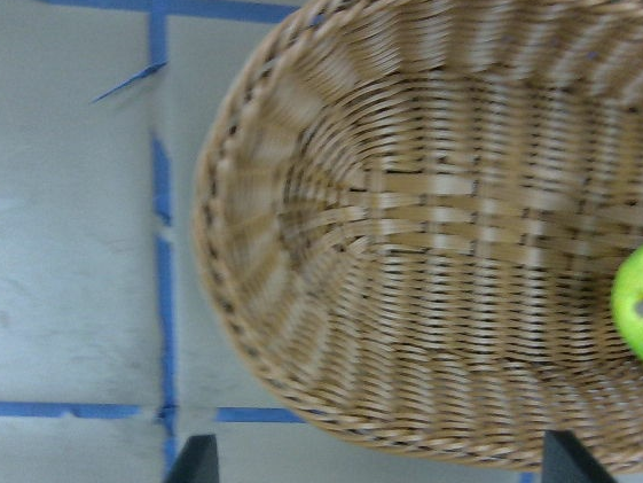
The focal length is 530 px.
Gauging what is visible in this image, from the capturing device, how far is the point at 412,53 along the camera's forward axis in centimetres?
27.0

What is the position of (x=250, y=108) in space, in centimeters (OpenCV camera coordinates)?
(-3.1, -5.8, 23.2)

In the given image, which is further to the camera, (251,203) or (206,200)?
(251,203)

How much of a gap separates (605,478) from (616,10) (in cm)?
21.1

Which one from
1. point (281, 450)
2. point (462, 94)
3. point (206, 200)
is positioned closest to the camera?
point (206, 200)

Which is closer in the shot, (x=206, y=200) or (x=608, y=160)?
(x=206, y=200)

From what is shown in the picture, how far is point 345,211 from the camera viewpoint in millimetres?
301

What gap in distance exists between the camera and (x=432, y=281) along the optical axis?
0.313 meters

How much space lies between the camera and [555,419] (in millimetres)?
297

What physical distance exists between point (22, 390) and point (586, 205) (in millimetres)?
355

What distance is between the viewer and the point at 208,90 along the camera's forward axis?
0.956 ft

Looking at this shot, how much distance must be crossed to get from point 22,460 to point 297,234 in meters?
0.224

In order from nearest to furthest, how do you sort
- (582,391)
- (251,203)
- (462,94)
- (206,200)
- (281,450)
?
(206,200) → (251,203) → (462,94) → (582,391) → (281,450)

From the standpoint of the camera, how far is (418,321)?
0.318 meters

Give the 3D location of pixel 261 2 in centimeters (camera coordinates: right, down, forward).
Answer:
(-3.1, -12.6, 28.4)

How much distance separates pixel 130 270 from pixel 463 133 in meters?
0.206

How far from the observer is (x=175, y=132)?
0.969ft

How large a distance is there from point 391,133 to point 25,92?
0.197m

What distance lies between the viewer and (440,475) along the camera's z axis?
0.349 meters

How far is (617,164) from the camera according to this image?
1.001 feet

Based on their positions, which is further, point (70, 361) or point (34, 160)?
point (70, 361)

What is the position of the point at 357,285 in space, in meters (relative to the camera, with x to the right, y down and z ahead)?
(0.021, 0.026, 0.311)
